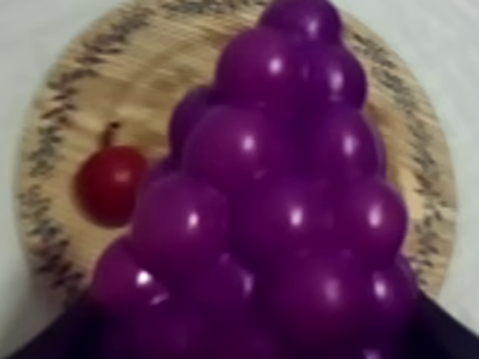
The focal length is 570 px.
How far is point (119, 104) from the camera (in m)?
0.406
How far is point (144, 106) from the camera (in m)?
0.411
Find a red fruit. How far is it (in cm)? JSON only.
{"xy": [112, 173], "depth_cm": 34.9}
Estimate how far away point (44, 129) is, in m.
0.385
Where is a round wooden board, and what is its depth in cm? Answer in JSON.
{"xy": [142, 56], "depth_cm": 41.7}
